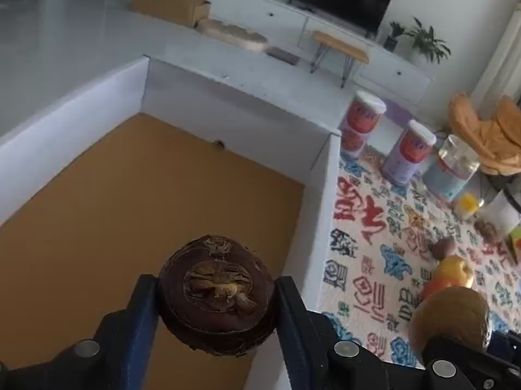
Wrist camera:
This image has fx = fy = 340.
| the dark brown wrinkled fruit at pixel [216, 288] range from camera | 10 centimetres |
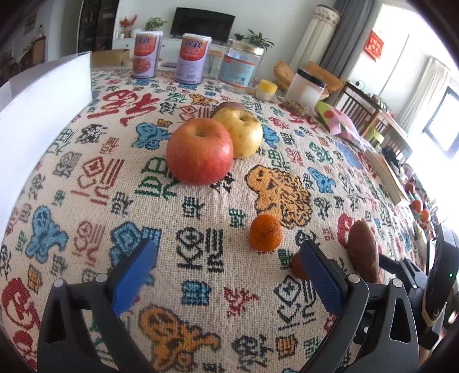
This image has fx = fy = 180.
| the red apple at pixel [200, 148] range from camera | 14 centimetres |
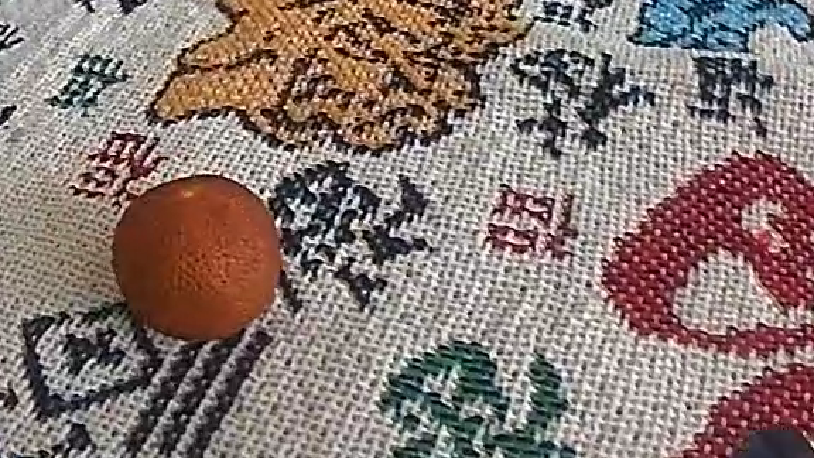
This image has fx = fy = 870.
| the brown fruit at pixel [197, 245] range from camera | 15 centimetres |
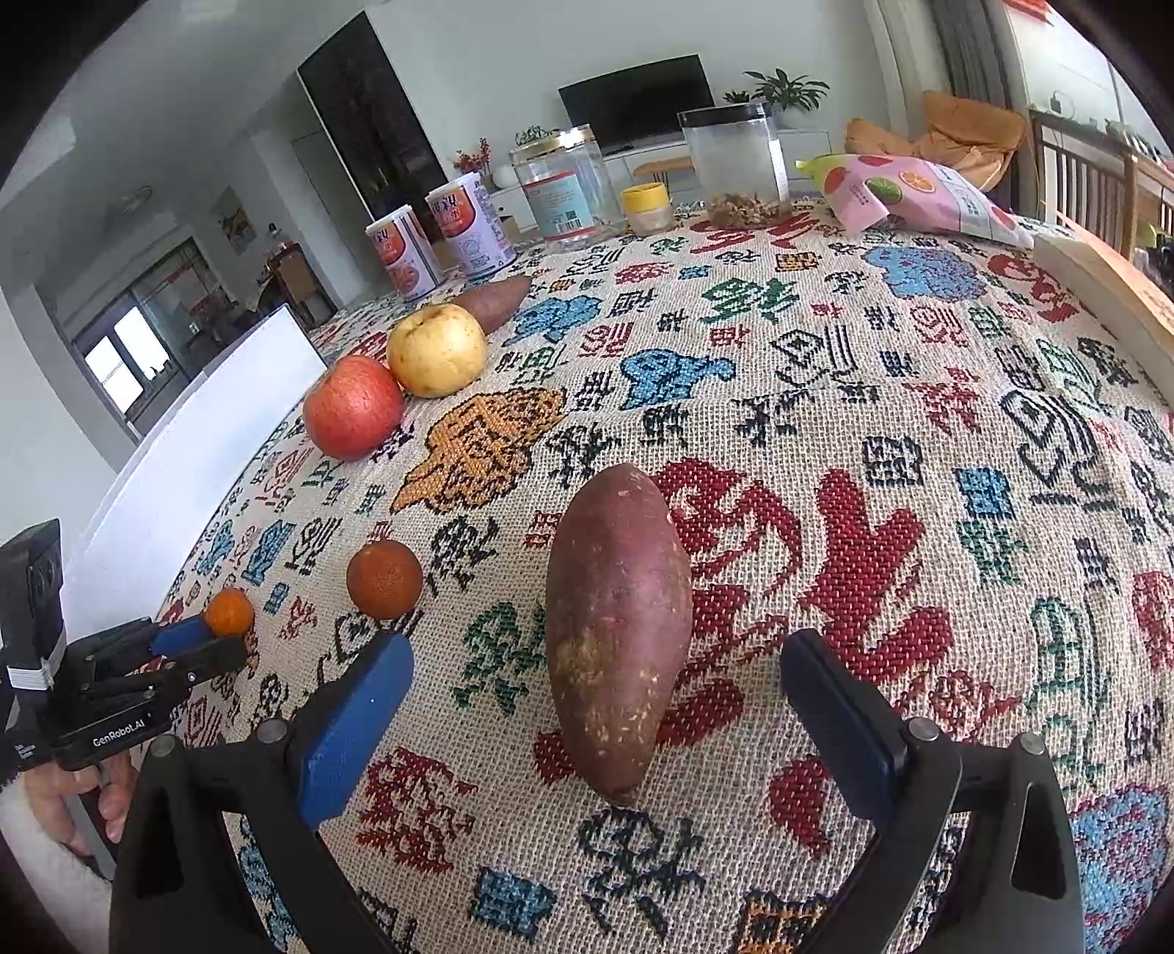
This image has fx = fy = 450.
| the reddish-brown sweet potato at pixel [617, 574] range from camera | 11 centimetres |
